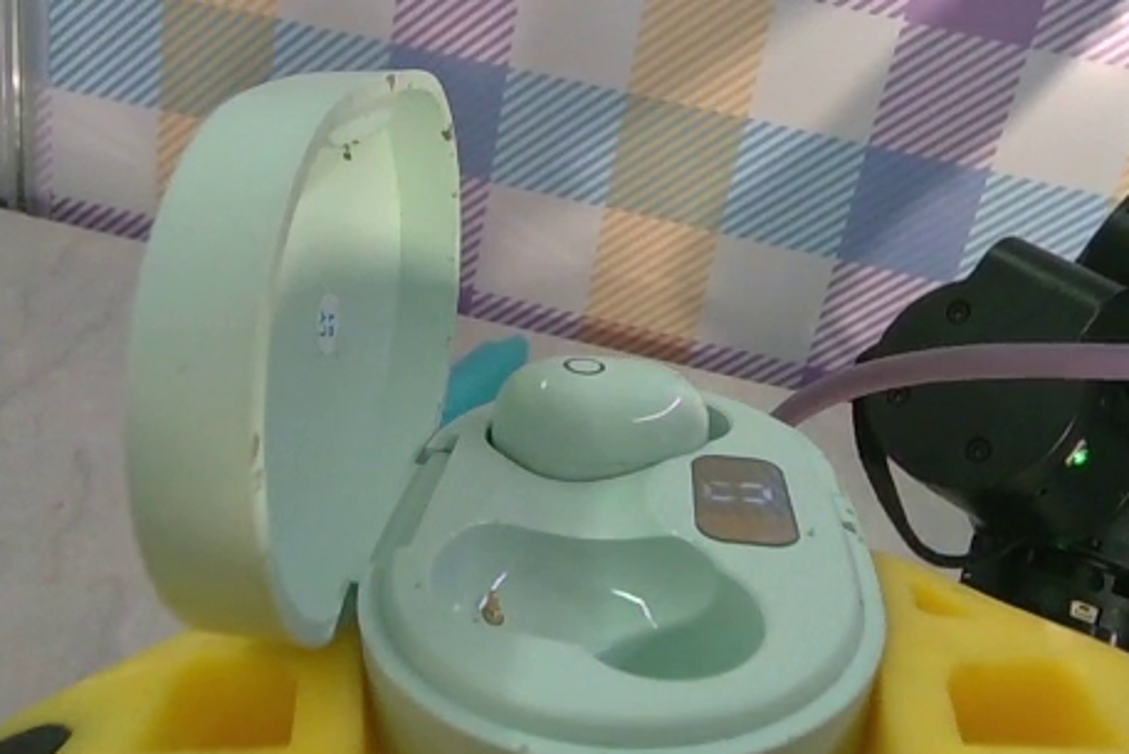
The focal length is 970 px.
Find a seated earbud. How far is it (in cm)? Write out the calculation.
Pixel: (594, 414)
Edge pixels: (492, 419), (707, 419)
Span in pixels = 707 - 492 = 215 px
Real span ≈ 2.0 cm
Depth = focal length * real span / span in pixels = 970 * 2.0 / 215 = 9.0 cm
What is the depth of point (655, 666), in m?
0.067
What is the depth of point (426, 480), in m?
0.082
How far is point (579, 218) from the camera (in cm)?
73.3
